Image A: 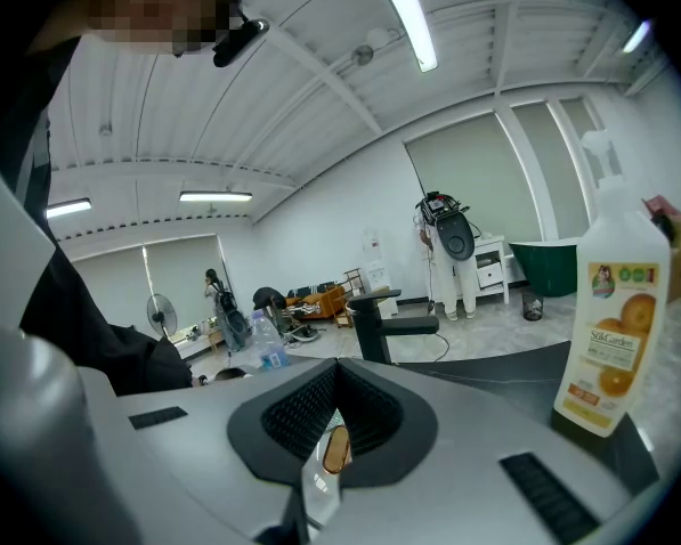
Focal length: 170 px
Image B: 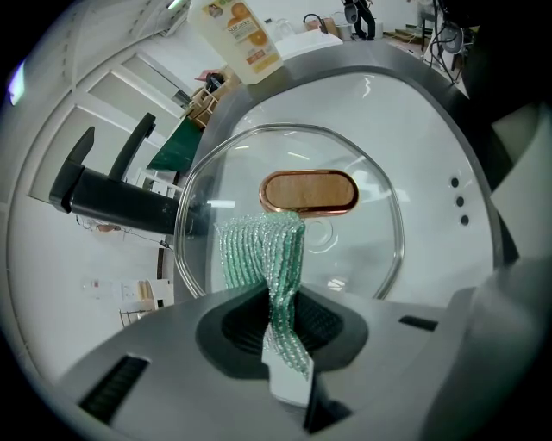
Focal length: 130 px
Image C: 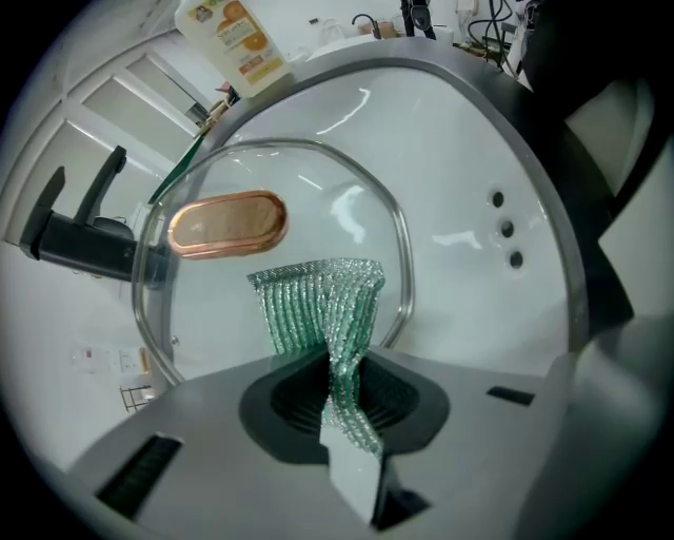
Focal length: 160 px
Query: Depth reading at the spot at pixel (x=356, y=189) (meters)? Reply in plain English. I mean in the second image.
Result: The spot at pixel (x=356, y=189) sits about 0.09 meters away.
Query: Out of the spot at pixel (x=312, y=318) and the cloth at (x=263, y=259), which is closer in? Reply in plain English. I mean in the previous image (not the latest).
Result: The spot at pixel (x=312, y=318) is nearer.
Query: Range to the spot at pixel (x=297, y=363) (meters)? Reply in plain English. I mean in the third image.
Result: It's roughly 0.08 meters from the lens.
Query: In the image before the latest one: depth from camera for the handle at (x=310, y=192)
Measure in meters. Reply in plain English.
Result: It's roughly 0.09 meters from the lens.
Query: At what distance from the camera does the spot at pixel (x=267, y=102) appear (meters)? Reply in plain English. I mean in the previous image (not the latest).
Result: About 0.19 meters.
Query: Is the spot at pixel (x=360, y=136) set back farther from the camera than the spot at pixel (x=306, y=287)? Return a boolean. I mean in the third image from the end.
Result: False
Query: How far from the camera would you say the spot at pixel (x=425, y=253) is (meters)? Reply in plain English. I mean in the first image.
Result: It's 2.00 meters away.
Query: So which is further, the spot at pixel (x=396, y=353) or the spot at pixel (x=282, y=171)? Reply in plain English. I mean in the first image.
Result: The spot at pixel (x=282, y=171), I'd say.
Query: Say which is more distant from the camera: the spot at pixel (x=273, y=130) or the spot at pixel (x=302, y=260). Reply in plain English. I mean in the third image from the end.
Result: Farther: the spot at pixel (x=302, y=260)
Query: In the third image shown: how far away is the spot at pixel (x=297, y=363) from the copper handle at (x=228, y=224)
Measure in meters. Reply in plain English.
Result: Best guess: 0.08 meters.
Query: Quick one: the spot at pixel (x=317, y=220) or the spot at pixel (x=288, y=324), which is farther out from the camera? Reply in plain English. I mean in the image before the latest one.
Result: The spot at pixel (x=317, y=220) is the farther one.
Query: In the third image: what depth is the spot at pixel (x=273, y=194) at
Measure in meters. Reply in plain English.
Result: It's 0.08 meters away.
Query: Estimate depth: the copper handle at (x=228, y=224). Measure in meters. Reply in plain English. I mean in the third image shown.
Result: I'd estimate 0.07 meters.
